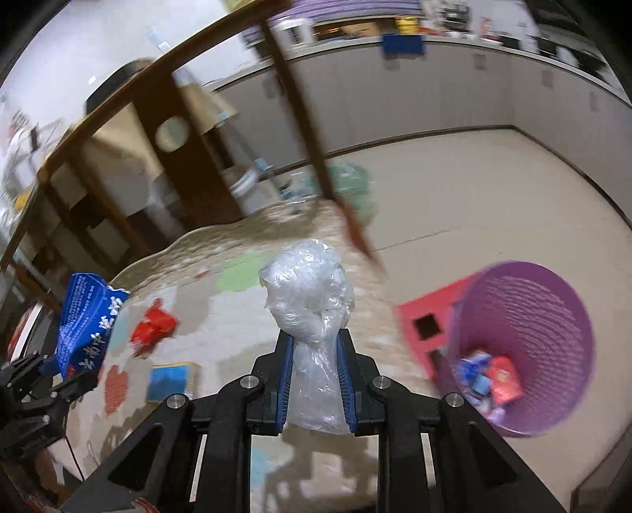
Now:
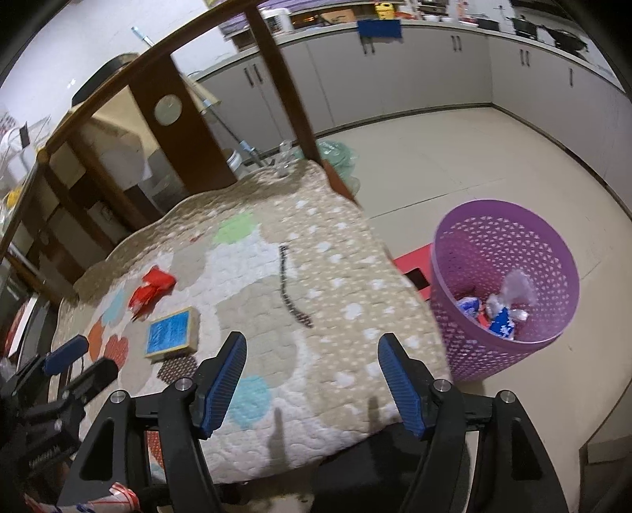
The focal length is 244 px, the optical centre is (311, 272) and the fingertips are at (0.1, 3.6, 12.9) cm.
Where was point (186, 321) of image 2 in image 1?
[185, 376]
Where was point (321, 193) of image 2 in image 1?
[336, 244]
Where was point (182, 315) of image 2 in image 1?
[181, 368]
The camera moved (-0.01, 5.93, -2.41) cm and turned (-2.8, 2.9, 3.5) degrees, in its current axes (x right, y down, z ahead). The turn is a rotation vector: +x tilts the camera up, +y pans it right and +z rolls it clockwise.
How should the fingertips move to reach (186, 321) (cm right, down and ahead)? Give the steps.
Match in image 1: (185, 376)
Lens distortion: too large to triangulate
Estimated depth: about 25.4 cm
Right of the camera: about -14.6 cm
Down from the camera: about 5.7 cm
From the fingertips = (right, down, depth) - fingertips = (-14.6, 5.7, 25.4) - (0.1, 3.6, 12.9) = (-14.7, 2.1, 12.5) cm
Would the fingertips close on that exact spot? no
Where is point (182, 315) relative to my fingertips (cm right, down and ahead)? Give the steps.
Match in image 1: (181, 368)
Lens distortion: too large to triangulate
Estimated depth: about 26.1 cm
Right of the camera: about -15.5 cm
Down from the camera: about 5.1 cm
From the fingertips = (right, down, depth) - fingertips = (-15.5, 5.1, 26.1) - (0.1, 3.6, 12.9) = (-15.6, 1.5, 13.2) cm
Would the fingertips close on that exact spot? no
